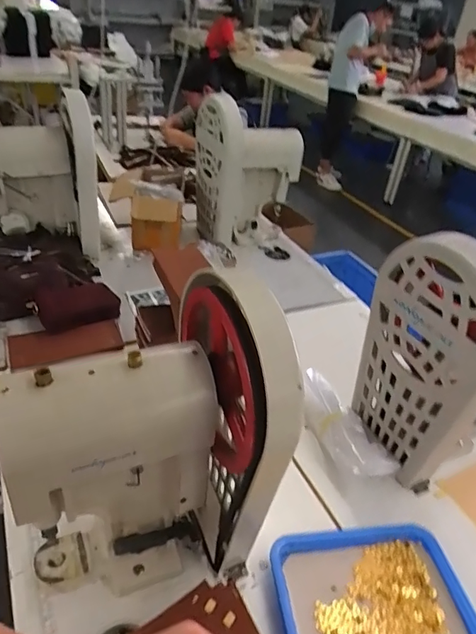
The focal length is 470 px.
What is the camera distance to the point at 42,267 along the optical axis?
3.739ft

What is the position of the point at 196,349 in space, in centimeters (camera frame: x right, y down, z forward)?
(-5.2, 4.0, 59.3)

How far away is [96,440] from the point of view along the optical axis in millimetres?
539

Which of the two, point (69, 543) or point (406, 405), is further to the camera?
point (406, 405)

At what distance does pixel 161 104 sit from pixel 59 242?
3.759 feet

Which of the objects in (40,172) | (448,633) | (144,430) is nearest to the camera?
(144,430)

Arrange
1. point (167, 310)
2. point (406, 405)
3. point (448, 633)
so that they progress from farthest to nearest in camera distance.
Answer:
point (167, 310)
point (406, 405)
point (448, 633)

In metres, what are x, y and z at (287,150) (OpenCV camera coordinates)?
(0.153, -0.512, 1.452)

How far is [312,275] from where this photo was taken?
1.51 meters

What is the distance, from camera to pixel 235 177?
1448 mm

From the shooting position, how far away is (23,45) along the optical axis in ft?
7.48

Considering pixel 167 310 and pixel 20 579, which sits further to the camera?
pixel 167 310

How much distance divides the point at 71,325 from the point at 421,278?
2.571ft

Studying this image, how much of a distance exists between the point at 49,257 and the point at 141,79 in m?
1.12

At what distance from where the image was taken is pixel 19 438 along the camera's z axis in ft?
1.68

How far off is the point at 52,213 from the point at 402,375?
1.03 m

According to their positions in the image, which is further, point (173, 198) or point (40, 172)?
point (173, 198)

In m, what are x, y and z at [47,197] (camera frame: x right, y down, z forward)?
(-0.530, -0.335, 1.319)

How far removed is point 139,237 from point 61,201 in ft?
0.80

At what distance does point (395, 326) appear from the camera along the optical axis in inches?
32.99

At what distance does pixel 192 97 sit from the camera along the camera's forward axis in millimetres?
2171

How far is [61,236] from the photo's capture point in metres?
1.40

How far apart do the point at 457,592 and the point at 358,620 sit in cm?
16.2
